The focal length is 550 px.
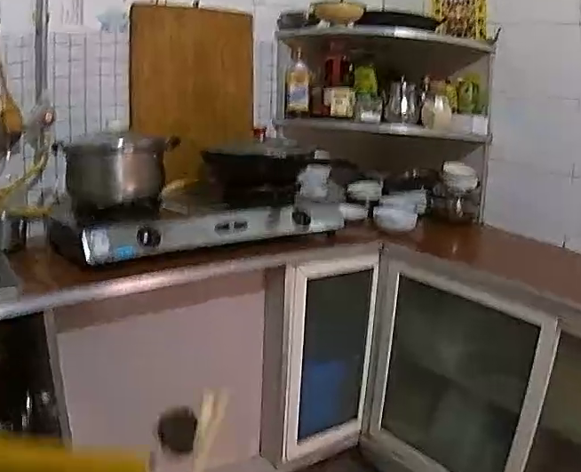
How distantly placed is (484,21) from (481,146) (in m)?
0.46

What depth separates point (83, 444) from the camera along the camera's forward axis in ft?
3.61

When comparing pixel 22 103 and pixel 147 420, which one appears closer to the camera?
pixel 147 420

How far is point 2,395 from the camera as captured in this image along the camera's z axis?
4.309ft

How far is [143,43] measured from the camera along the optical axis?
1.56 m

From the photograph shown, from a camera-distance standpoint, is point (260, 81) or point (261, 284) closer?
point (261, 284)

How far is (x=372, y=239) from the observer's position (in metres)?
1.51

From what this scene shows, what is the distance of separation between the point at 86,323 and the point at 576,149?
1.50 metres

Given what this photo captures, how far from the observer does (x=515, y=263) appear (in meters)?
1.36

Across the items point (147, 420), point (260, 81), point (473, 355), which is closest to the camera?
point (147, 420)

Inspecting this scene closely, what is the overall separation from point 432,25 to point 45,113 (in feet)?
4.13

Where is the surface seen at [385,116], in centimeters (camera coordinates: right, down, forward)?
(31.7, -40.7, 180.2)

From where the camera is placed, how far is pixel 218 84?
5.694 feet

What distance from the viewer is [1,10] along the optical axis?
1.29 metres

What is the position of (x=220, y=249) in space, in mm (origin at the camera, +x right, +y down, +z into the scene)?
(-162, 30, 1273)

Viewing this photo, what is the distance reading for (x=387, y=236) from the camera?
1.56m

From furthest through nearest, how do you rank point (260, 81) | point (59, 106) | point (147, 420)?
point (260, 81) → point (59, 106) → point (147, 420)

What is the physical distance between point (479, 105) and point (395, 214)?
0.55m

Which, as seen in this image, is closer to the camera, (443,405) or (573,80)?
(443,405)

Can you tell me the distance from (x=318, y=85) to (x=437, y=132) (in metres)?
0.44

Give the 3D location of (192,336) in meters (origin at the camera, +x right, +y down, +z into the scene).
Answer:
(-0.230, 0.233, 1.256)

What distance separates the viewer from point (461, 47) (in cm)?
176.9

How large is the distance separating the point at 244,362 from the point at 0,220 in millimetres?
752
